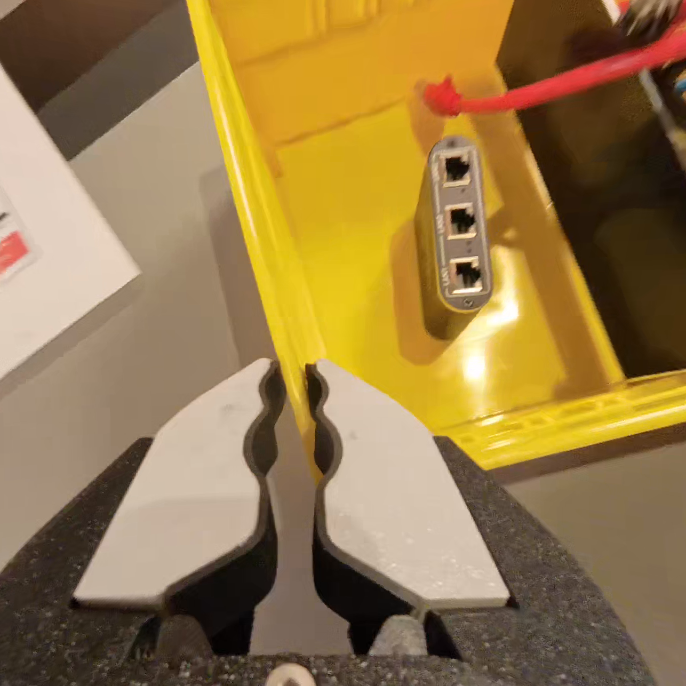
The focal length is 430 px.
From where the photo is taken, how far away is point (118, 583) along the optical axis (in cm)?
5.7

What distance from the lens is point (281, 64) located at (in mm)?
217

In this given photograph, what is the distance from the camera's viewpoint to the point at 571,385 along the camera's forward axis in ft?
0.72

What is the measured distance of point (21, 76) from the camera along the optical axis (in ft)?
0.97

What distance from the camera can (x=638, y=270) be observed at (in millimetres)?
197

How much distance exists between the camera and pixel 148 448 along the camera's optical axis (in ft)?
0.28

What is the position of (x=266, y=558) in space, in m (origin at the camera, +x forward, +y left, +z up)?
(0.071, 0.014, -0.039)

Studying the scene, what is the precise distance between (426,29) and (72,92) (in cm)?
22.8

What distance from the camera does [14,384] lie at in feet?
0.78

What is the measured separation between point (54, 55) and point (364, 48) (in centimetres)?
22.6

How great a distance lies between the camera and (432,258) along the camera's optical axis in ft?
0.65

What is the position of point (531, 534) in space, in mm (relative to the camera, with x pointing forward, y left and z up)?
(74, -32, -33)

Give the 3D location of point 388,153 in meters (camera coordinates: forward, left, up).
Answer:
(0.255, -0.022, 0.099)

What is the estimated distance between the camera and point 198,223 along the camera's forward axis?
26.2 centimetres
